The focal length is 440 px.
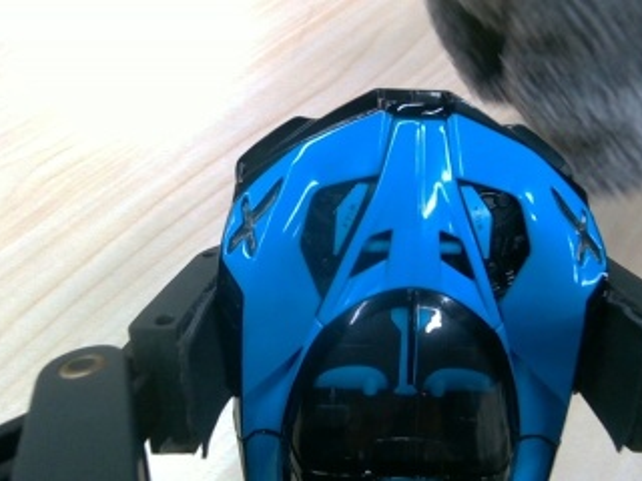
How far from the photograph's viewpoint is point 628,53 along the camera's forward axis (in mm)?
88

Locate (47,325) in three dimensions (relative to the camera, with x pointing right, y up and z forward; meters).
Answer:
(-0.109, -0.034, 0.181)

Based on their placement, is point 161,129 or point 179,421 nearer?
point 179,421

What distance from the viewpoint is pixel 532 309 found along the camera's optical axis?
69 millimetres

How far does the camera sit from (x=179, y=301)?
0.241 feet

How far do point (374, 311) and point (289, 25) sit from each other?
9.00 inches

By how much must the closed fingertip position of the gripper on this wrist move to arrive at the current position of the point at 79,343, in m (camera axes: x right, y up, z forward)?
(-0.113, -0.033, 0.066)

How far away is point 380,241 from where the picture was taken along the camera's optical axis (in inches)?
2.66

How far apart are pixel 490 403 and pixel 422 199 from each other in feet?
0.112

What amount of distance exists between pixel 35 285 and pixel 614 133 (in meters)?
0.211

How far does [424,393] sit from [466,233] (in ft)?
0.086

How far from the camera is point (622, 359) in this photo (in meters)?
0.063

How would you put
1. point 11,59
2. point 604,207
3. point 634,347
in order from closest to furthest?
point 634,347
point 604,207
point 11,59

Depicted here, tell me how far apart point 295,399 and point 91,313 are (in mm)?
142

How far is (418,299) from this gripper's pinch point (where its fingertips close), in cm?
4.6

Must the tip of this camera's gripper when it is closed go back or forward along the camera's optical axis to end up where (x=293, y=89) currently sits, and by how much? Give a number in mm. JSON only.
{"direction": "forward", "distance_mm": 119}

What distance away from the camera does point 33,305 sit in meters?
0.185

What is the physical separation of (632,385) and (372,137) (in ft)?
0.176

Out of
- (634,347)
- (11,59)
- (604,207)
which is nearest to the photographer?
(634,347)

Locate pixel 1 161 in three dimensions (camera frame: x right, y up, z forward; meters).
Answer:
(-0.147, 0.037, 0.212)

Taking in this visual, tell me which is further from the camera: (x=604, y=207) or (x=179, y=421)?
(x=604, y=207)

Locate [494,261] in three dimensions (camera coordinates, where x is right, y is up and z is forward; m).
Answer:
(0.028, -0.003, 0.068)

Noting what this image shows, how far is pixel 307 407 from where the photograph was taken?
0.071m

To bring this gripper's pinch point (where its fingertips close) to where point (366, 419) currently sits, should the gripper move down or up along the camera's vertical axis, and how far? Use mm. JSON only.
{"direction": "down", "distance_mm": 21}

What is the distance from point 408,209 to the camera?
0.219ft

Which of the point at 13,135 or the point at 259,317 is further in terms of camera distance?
the point at 13,135

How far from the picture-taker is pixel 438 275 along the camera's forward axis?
6.7cm
